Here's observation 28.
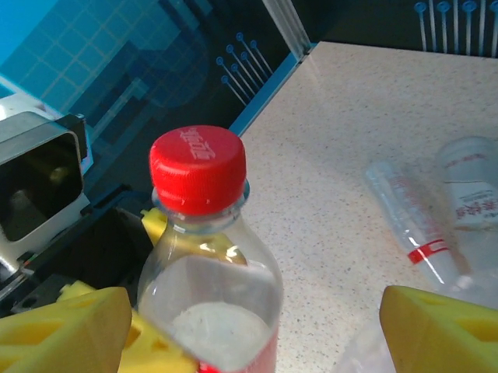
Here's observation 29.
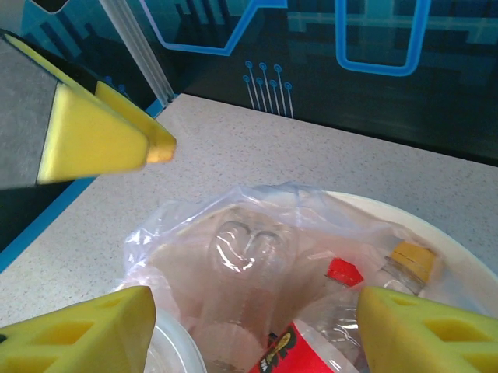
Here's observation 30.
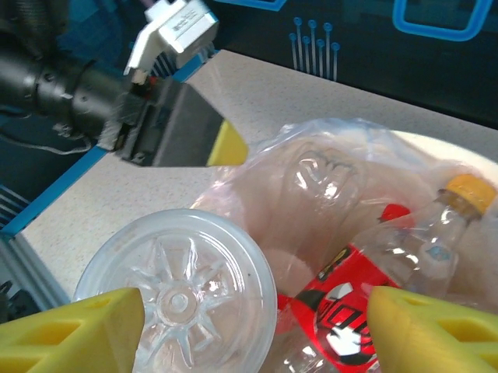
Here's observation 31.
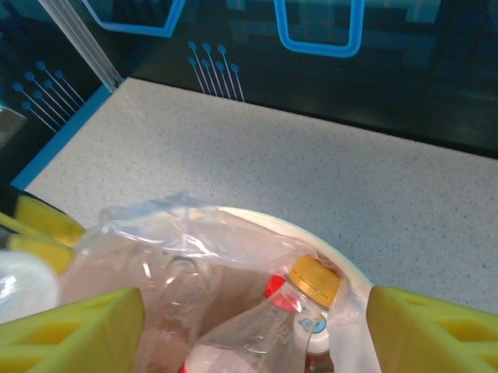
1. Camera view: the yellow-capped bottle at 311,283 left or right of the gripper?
right
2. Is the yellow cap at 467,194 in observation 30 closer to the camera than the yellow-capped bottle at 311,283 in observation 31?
no
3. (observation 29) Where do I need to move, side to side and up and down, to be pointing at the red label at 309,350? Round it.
1 inch to the right and 4 inches down
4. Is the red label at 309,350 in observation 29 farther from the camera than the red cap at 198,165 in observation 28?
yes
